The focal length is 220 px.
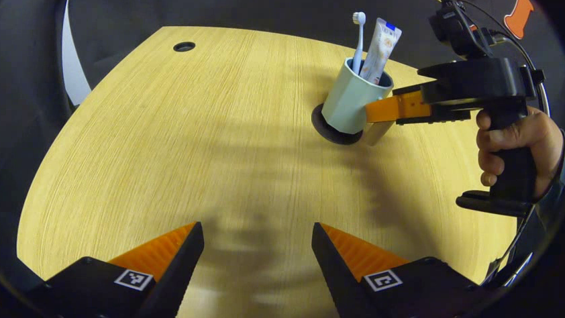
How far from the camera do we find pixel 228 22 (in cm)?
42.9

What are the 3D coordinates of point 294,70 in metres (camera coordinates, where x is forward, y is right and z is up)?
(0.358, 0.025, 0.180)

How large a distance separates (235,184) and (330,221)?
111 mm

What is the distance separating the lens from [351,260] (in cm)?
10.1

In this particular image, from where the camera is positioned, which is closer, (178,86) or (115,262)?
(115,262)

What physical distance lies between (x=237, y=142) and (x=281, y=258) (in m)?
0.155

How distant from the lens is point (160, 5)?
1.135ft

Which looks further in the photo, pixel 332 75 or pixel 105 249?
pixel 332 75

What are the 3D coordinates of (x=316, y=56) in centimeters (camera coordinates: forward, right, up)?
(40.8, 7.9, 24.7)

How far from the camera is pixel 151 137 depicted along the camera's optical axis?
0.775 feet

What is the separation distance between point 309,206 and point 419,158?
0.216 m

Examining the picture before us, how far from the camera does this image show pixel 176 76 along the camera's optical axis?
307 millimetres

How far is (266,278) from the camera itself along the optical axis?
0.176 m

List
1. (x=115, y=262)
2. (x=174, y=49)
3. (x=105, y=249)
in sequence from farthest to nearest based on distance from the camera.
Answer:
(x=174, y=49), (x=105, y=249), (x=115, y=262)

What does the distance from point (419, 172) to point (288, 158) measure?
209mm

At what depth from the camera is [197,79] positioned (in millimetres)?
306

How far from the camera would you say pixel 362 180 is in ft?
0.843

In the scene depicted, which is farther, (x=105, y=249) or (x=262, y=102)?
(x=262, y=102)

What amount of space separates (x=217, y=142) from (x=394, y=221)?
0.243 meters

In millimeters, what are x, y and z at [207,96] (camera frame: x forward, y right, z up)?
(286, -108, 103)

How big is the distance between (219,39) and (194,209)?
414 mm

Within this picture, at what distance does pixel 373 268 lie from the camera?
90 mm

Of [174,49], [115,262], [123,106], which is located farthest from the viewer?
[174,49]
